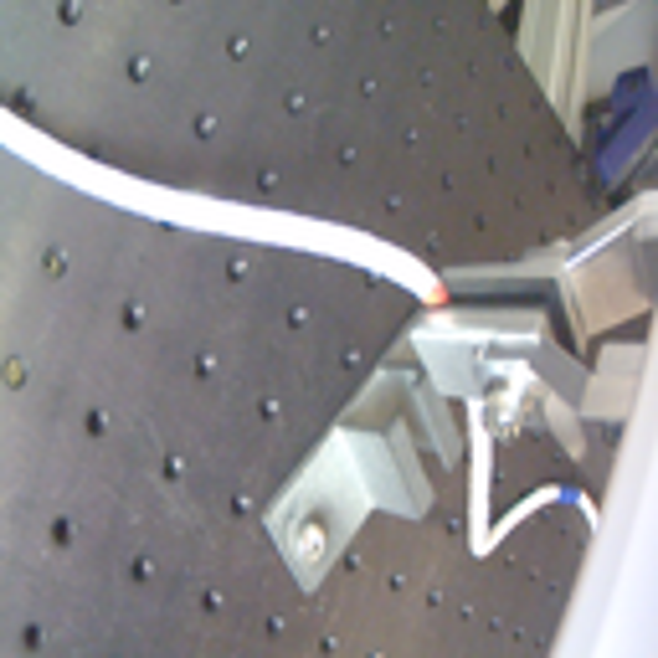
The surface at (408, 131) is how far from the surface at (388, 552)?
13 cm.

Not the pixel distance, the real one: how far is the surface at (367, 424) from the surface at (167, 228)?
8 cm.

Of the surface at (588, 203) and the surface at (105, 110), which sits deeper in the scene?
The surface at (588, 203).

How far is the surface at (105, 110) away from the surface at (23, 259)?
4 cm.

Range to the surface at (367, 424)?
17 cm.

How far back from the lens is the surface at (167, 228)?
16 cm.

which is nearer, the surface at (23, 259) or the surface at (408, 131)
The surface at (23, 259).

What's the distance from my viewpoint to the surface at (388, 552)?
20 cm.

